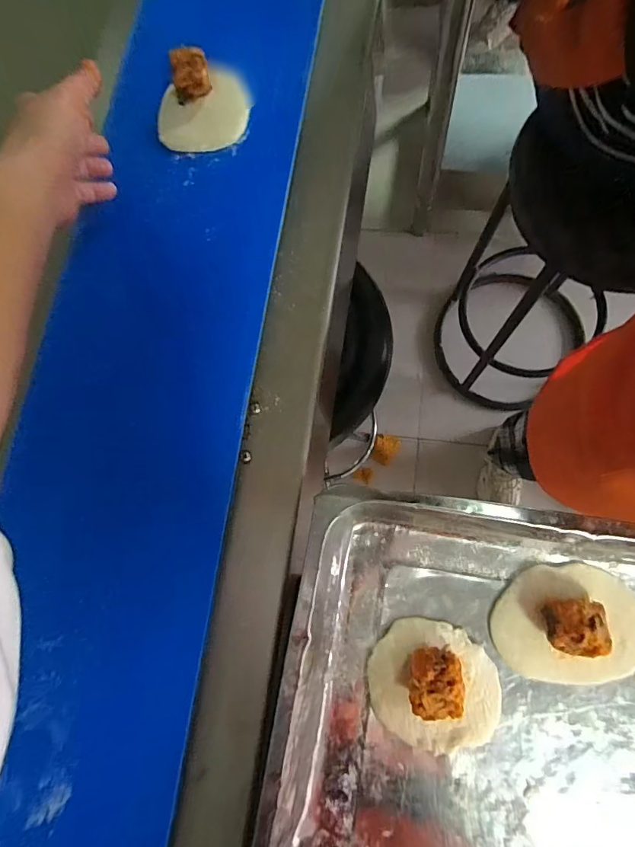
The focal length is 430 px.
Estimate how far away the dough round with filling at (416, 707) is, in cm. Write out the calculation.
Endpoints: (435, 620), (435, 756)
Physical size ≈ 9.7 cm
Apparent size = 756 - 620 = 136 px
Distance from the camera = focal length × physical size / apparent size = 430 × 9.7 / 136 = 30.7 cm
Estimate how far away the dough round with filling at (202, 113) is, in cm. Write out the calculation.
Endpoints: (194, 47), (194, 154)
Physical size ≈ 9.6 cm
Apparent size = 154 - 47 = 107 px
Distance from the camera = focal length × physical size / apparent size = 430 × 9.6 / 107 = 38.6 cm
